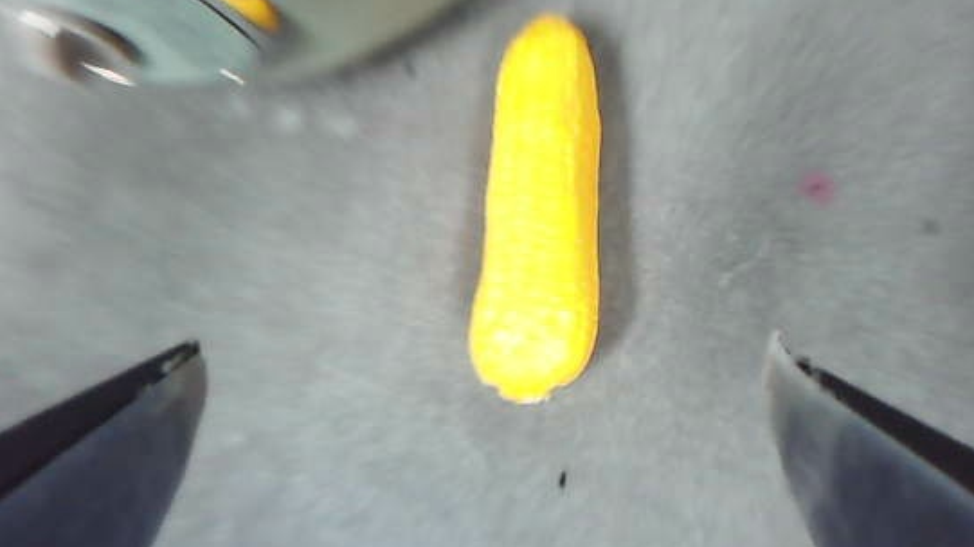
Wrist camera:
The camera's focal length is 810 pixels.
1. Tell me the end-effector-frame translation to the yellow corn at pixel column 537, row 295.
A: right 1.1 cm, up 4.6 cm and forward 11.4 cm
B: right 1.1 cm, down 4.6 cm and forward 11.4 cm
B
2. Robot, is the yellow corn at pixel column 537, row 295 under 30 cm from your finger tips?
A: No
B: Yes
B
